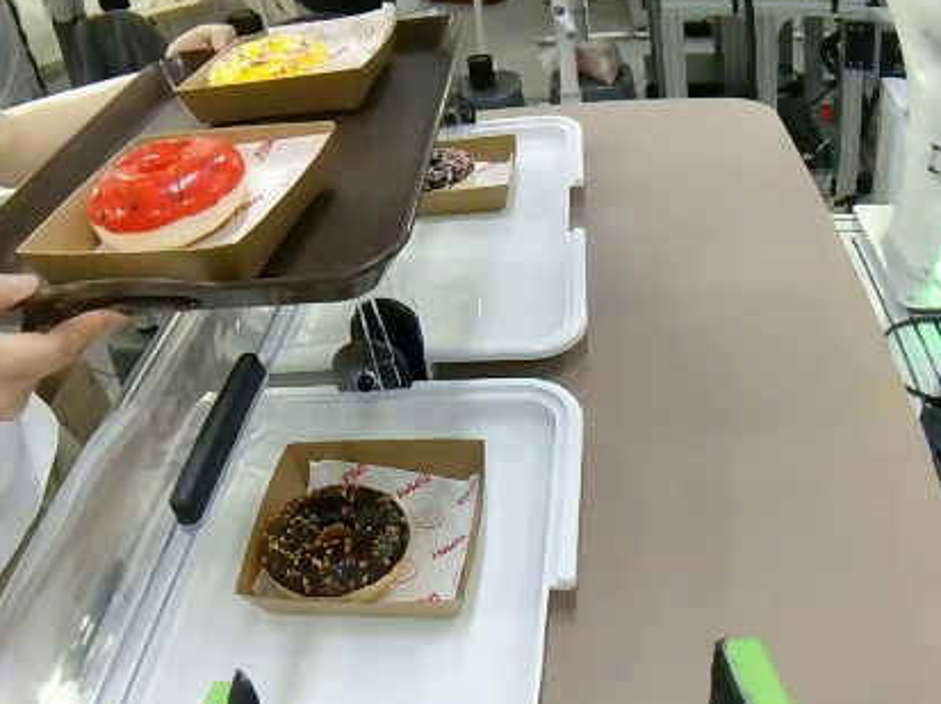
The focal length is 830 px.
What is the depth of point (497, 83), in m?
2.697
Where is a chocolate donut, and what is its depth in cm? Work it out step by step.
Location: (333, 541)
Opposite edges: (260, 541), (408, 541)
Apparent size = 408 - 260 = 148 px
Real size ~ 9.3 cm
Distance from the camera = focal length * real size / apparent size = 830 * 9.3 / 148 = 52.2 cm
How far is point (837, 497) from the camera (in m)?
0.496
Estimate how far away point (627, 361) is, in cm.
63.0
